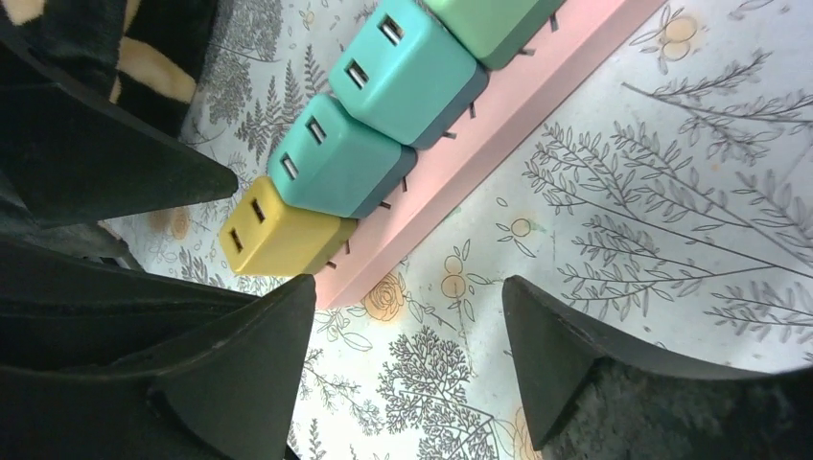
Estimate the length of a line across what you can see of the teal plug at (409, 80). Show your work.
Physical size ≈ 4.9 cm
Opposite edges: (357, 34), (454, 121)
Size in pixels = √((454 − 357)² + (121 − 34)²) = 130 px
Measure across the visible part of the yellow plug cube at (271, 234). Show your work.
Physical size ≈ 4.6 cm
Opposite edges: (232, 214), (327, 262)
Size in pixels = √((327 − 232)² + (262 − 214)²) = 106 px
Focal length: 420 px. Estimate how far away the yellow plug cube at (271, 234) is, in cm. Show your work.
Distance from the camera = focal length × physical size / size in pixels = 420 × 4.6 / 106 = 18.2 cm
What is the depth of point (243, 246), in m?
0.169
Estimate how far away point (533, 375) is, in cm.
11.6
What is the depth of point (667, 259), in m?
0.149
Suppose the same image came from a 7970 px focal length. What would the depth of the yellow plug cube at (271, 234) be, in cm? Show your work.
Distance from the camera = focal length × physical size / size in pixels = 7970 × 4.6 / 106 = 345.9 cm
